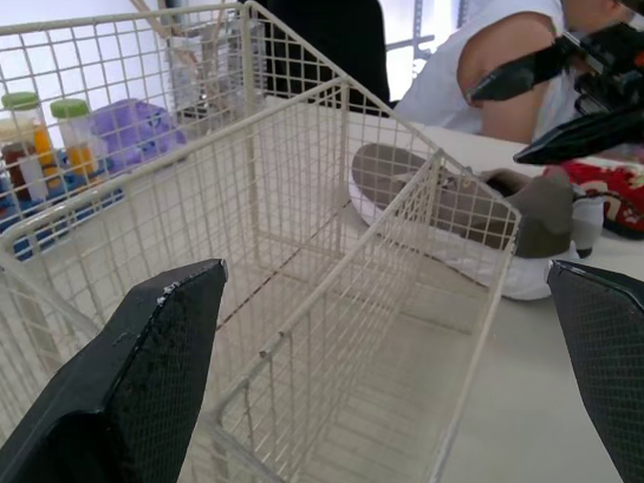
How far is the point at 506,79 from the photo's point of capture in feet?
1.039

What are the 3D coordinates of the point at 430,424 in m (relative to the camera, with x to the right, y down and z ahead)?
(0.070, 0.118, 0.294)

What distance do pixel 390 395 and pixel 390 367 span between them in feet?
0.077

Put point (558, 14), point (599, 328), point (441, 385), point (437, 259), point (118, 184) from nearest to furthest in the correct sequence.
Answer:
point (599, 328) → point (118, 184) → point (441, 385) → point (437, 259) → point (558, 14)

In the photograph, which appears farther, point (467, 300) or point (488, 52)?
point (488, 52)

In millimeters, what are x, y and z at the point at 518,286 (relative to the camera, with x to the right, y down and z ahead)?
(167, 38, 387)

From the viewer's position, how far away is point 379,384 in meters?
0.319

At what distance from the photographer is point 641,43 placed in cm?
26.5

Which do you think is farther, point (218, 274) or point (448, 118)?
point (448, 118)

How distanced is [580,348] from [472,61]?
830 millimetres

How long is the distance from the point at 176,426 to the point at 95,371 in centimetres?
1.9

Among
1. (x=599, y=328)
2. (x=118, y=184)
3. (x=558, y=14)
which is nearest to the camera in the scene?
(x=599, y=328)

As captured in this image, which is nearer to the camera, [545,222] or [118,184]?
[118,184]

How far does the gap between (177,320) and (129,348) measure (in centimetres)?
1.3

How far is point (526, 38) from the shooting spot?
771 mm

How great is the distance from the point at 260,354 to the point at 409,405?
0.637ft

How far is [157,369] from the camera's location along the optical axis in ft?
0.221

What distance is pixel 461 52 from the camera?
818mm

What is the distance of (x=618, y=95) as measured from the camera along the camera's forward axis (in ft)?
0.883

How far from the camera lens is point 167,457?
2.78 inches

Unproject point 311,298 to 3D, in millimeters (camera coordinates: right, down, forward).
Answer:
(-4, 21, 169)

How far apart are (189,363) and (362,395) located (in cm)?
25.1

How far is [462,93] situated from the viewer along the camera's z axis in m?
0.828
